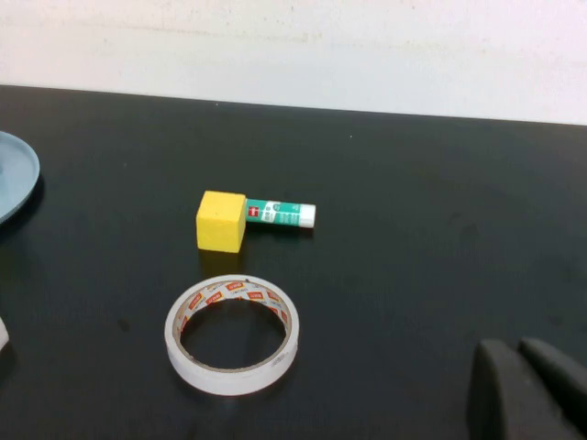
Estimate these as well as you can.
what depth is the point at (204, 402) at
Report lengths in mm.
Close to 381 mm.
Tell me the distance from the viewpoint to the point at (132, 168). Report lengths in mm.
The camera is 581 mm from the point at (132, 168).
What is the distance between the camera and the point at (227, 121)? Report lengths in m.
Its depth is about 0.662 m.
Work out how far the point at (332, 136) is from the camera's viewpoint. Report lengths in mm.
Roughly 650 mm from the viewpoint.
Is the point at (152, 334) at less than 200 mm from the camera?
No.
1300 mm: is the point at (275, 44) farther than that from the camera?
No.
